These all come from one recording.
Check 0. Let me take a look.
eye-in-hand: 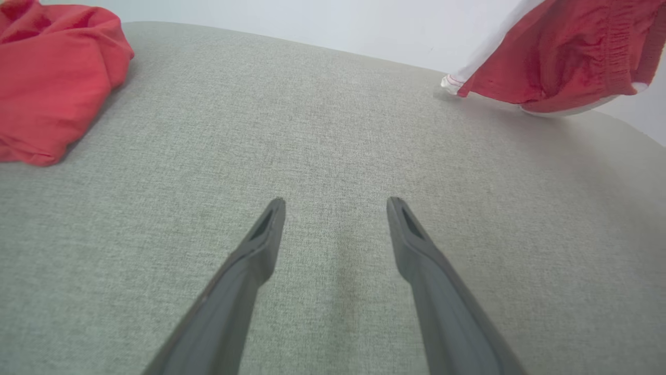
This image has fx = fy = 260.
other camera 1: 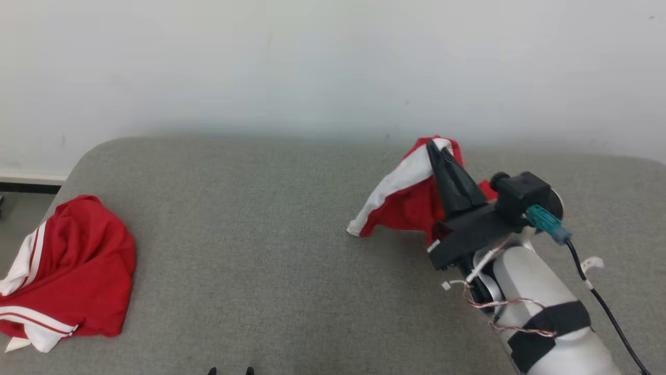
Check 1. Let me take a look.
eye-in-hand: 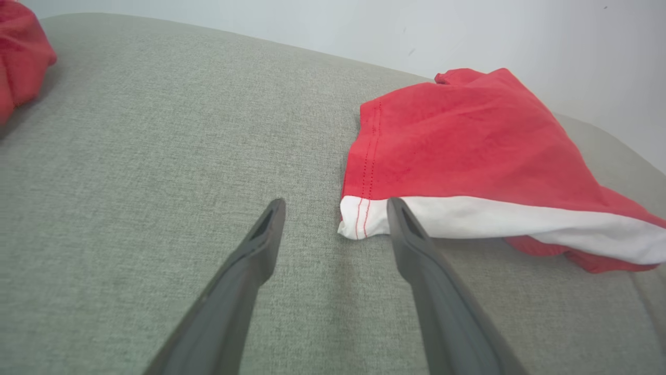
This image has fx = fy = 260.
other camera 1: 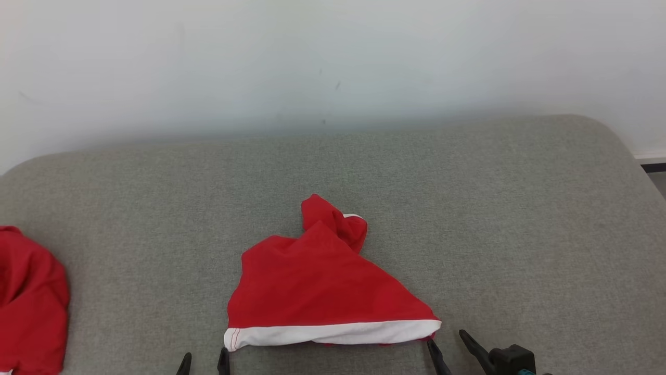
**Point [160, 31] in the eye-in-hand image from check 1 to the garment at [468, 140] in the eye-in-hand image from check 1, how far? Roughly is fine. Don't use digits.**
thirty-six centimetres

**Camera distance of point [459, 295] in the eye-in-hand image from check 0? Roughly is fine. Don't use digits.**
six centimetres

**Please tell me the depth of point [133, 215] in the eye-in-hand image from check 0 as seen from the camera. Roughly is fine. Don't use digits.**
fifteen centimetres

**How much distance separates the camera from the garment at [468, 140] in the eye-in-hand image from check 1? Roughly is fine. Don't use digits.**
eighteen centimetres

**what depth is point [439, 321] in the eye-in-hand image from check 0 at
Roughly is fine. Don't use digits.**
six centimetres

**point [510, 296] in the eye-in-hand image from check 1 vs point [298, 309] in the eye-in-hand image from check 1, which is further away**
point [510, 296] in the eye-in-hand image from check 1

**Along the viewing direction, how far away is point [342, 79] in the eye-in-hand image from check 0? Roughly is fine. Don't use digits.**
thirty centimetres

